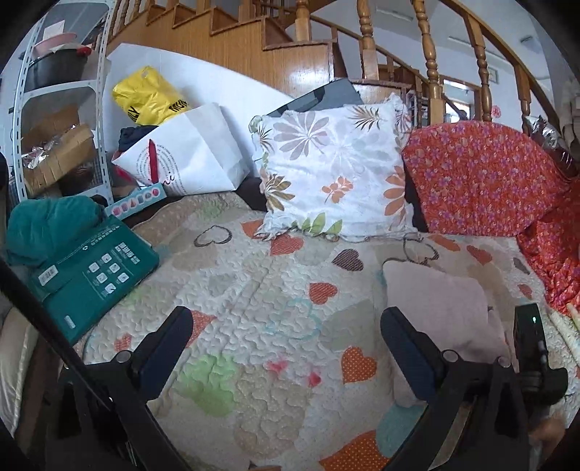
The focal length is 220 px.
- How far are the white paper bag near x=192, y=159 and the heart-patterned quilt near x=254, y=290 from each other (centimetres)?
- 48.0 centimetres
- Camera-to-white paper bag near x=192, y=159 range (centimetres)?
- 63.2 centimetres
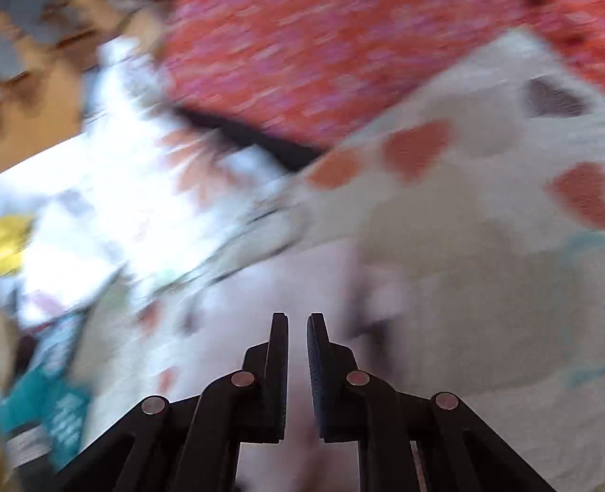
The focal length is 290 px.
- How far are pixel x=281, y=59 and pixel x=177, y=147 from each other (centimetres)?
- 19.5 centimetres
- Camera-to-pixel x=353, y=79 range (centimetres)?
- 35.5 centimetres
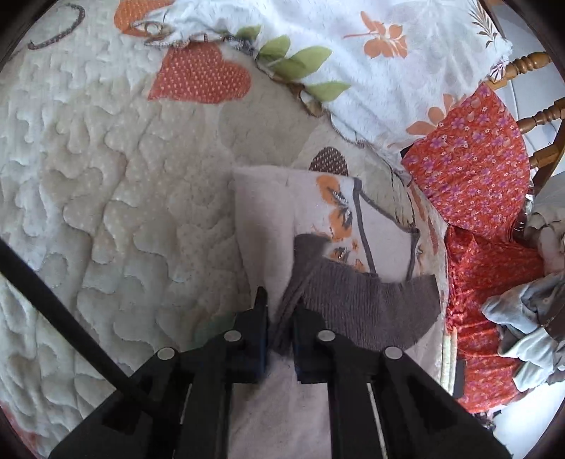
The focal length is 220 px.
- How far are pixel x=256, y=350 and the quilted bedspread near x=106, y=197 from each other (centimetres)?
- 10.0 centimetres
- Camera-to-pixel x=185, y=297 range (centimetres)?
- 10.3 centimetres
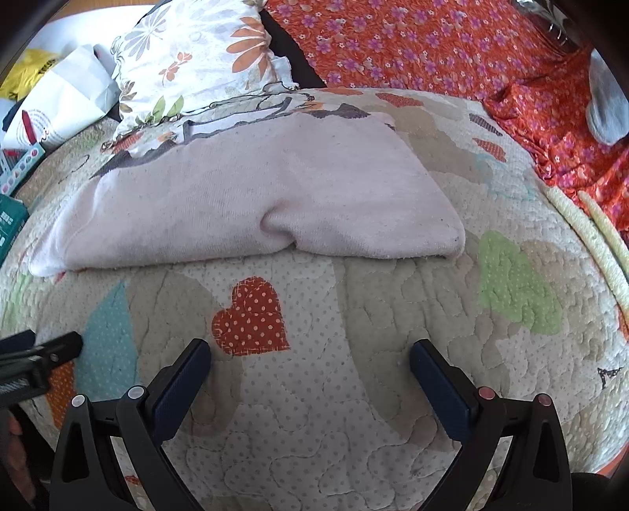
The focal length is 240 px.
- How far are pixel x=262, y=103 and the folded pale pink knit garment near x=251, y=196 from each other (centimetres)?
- 32.7 centimetres
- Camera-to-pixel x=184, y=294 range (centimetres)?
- 12.8 centimetres
